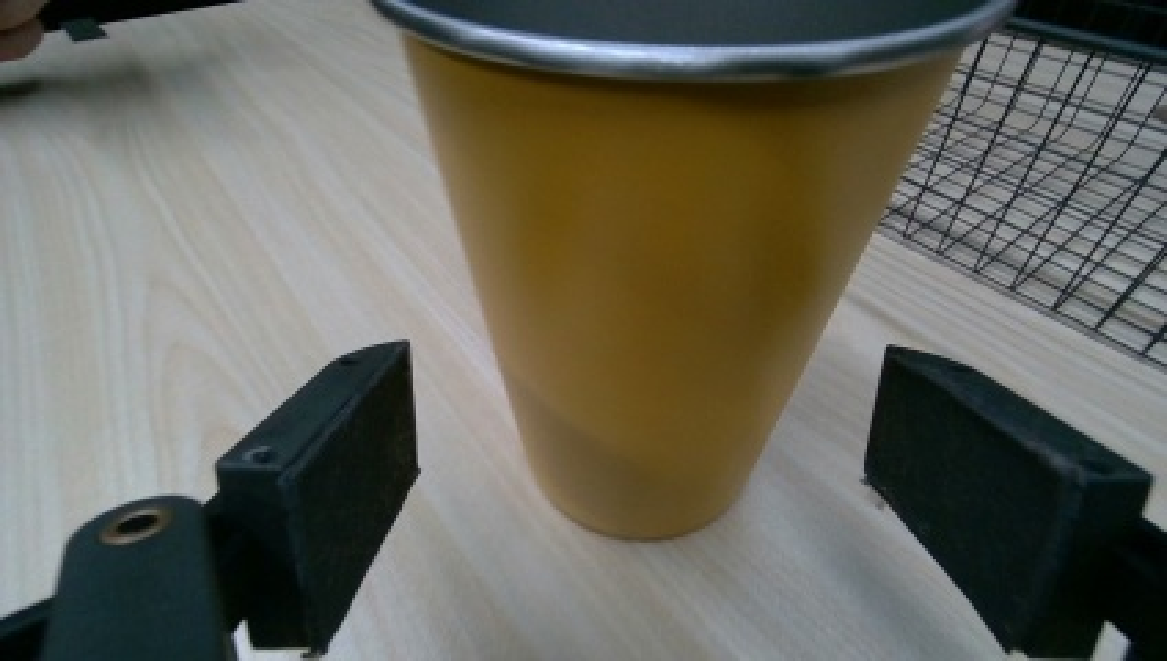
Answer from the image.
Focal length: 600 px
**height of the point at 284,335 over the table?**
~0 mm.

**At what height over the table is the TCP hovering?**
~49 mm.

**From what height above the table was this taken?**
~133 mm.

